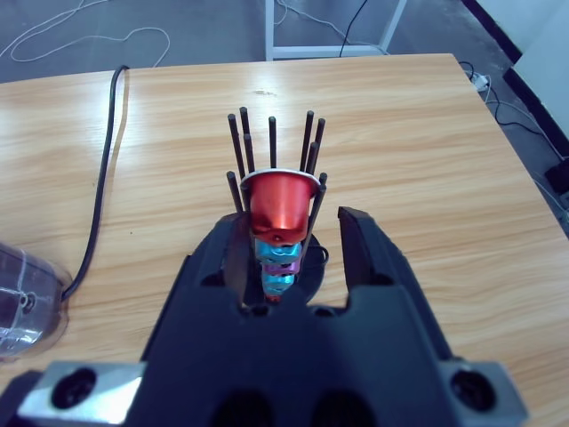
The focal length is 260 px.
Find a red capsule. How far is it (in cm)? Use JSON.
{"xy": [281, 191], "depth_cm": 10.0}
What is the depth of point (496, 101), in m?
1.61
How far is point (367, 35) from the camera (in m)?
1.85
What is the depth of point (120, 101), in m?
0.39
